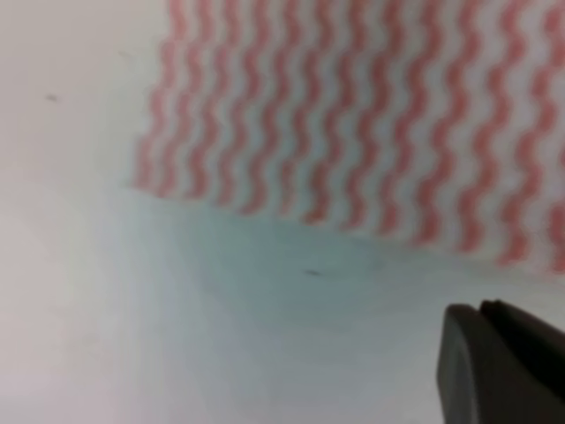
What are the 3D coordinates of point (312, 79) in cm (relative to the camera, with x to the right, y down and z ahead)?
(1.6, -5.9, 21.4)

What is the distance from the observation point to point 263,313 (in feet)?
0.731

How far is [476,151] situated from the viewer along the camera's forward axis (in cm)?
19.1

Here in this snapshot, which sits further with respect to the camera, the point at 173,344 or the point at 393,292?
the point at 173,344

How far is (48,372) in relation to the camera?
0.882ft

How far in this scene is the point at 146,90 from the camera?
24.6cm

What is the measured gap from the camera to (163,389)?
0.242 meters

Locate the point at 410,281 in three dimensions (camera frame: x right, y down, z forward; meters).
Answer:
(0.051, 0.020, 0.199)

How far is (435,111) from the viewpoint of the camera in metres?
0.196

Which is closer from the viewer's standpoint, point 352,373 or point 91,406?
point 352,373

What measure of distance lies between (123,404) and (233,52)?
16.6 centimetres

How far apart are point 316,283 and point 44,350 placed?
148 mm

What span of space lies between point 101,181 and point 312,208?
0.353 ft

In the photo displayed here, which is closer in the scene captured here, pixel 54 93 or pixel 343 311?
pixel 343 311

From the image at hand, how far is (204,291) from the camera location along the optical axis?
9.21 inches

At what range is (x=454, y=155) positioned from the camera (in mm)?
193

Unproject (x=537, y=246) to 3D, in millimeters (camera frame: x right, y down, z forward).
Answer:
(89, 7, 182)

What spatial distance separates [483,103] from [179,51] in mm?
130

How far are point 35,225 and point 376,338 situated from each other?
0.178 meters

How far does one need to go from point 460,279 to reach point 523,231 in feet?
0.086

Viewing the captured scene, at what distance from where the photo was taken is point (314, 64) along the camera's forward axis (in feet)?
0.702
